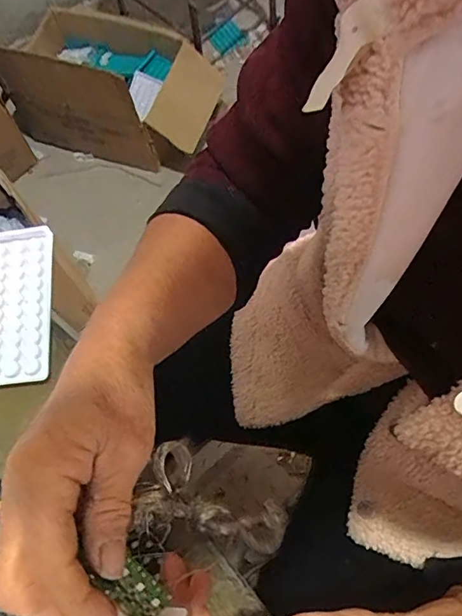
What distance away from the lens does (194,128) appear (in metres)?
1.322

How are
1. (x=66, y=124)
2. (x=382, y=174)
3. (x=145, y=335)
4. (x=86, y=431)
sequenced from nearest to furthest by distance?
(x=86, y=431) → (x=382, y=174) → (x=145, y=335) → (x=66, y=124)

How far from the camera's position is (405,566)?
0.394 metres

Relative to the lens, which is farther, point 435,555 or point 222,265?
point 435,555

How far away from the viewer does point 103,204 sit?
1.267 m

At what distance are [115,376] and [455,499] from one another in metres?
0.296

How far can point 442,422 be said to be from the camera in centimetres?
26.5

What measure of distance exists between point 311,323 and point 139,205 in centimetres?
94.7

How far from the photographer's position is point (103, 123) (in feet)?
3.881

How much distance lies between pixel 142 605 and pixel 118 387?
101 millimetres

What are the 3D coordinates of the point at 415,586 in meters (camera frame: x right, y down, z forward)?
(0.162, 0.244, 0.381)

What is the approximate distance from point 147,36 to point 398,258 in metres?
1.781

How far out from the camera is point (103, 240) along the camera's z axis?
1.255 m

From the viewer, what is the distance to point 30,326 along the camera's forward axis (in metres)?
0.368

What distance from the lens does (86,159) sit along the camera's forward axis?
1.372m

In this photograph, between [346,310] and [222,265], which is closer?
[346,310]

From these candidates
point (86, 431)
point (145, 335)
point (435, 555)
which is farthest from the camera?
point (435, 555)

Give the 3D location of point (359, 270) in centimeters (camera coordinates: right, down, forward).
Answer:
(7.1, -1.8, 26.5)

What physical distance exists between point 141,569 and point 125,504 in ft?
0.115

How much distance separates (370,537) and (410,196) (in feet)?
1.050

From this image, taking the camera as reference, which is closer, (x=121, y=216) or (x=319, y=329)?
(x=319, y=329)

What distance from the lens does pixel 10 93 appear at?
123.5 cm

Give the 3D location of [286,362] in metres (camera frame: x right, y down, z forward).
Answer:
(0.056, 0.058, 0.467)
